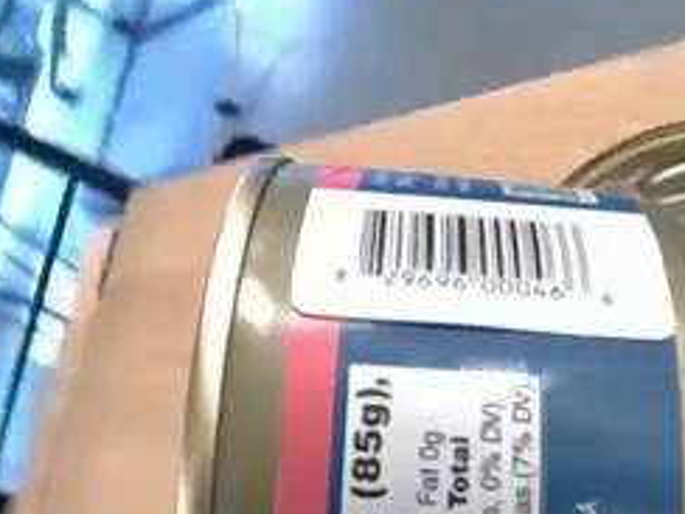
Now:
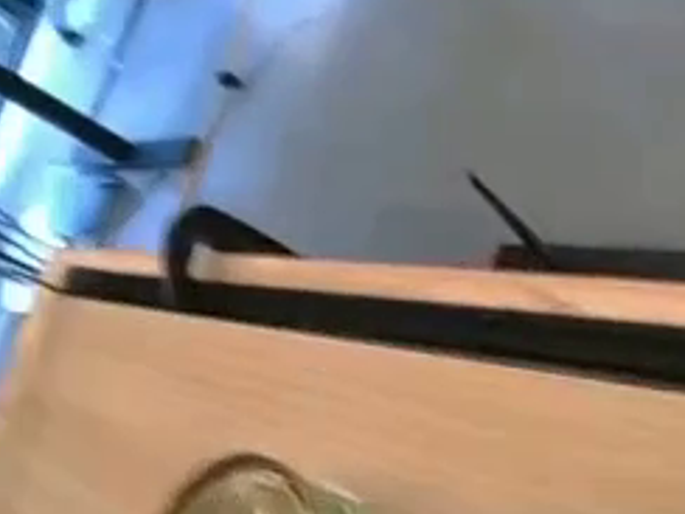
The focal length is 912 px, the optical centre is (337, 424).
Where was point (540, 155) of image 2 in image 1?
hidden
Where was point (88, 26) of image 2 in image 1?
[82, 84]
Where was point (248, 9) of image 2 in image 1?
[238, 39]
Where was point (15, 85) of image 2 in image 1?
[22, 139]
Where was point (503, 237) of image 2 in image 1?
hidden
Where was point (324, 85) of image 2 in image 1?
[321, 98]
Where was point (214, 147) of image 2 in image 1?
hidden
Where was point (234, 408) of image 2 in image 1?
hidden
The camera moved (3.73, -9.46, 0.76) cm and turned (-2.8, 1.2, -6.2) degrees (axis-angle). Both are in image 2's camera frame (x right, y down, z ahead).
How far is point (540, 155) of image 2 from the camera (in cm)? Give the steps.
Match in image 1: hidden, so can't triangulate
Estimated depth ≈ 160.9 cm
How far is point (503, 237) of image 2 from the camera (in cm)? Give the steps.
Match in image 1: hidden, so can't triangulate
Estimated depth ≈ 160.4 cm
